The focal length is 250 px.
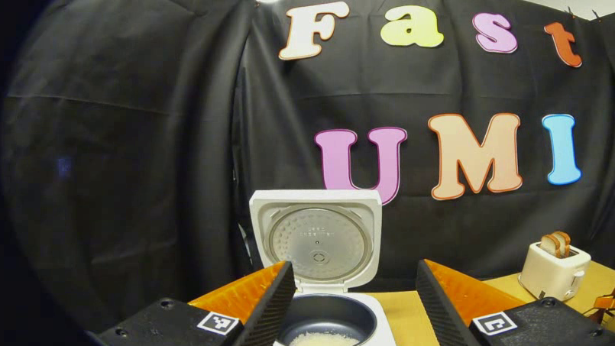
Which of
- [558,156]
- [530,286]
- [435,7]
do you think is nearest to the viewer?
[530,286]

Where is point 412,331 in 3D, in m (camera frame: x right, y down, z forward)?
(0.217, 0.436, 0.421)

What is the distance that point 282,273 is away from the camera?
13.8 centimetres

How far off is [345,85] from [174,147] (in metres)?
0.591

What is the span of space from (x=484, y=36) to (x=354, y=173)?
77.1 centimetres

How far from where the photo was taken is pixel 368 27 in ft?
2.446

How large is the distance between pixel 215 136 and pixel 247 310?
749 mm

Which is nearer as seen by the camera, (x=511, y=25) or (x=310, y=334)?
(x=310, y=334)

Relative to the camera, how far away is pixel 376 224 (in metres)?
0.401

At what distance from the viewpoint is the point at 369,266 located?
43.3cm

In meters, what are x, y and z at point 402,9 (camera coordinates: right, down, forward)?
(0.335, -0.720, 0.689)

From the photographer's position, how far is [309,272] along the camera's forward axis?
0.465 metres

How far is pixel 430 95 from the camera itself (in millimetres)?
669

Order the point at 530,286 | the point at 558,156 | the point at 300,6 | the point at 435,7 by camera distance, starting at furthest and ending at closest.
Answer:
the point at 300,6 → the point at 435,7 → the point at 558,156 → the point at 530,286

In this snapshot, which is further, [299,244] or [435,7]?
[435,7]

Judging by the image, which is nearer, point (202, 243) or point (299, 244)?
point (299, 244)

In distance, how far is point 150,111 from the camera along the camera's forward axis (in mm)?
513

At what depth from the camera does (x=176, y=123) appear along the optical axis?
1.991 feet

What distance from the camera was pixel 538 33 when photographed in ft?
1.574

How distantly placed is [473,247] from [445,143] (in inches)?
16.31

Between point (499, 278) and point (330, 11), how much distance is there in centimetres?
130.4

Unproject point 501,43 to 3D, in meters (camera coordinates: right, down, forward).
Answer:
(0.687, -0.539, 0.558)
